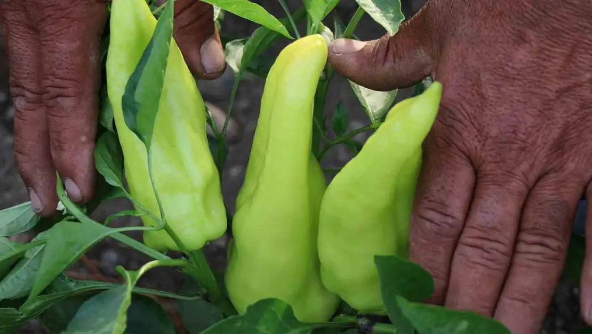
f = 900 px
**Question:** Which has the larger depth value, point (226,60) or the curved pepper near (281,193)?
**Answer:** Point (226,60)

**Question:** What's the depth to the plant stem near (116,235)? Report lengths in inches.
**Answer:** 14.8 inches

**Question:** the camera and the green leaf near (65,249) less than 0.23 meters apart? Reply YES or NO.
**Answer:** NO

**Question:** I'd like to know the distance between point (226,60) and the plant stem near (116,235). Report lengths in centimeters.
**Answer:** 14.6 centimeters

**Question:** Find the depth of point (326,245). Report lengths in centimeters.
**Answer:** 38.7 centimeters

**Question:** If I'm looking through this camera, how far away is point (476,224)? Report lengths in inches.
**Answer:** 15.6 inches

